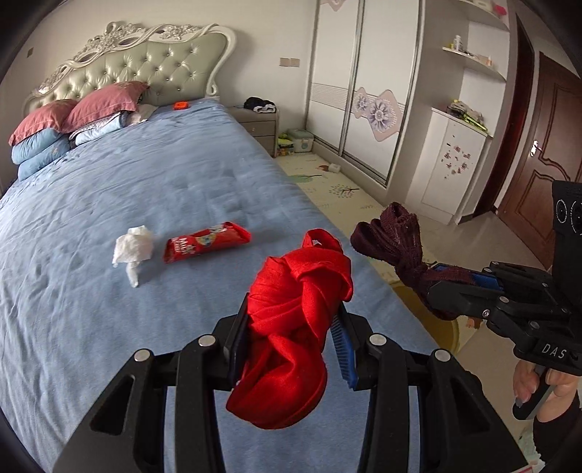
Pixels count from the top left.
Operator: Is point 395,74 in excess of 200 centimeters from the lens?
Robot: no
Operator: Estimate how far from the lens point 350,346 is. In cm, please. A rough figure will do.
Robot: approximately 8 centimeters
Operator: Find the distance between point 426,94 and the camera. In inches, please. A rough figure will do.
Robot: approximately 36 inches
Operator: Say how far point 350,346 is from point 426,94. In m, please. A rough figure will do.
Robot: approximately 1.46 meters
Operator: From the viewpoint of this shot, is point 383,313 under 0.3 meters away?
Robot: yes
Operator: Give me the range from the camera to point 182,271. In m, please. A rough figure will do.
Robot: approximately 0.24 meters
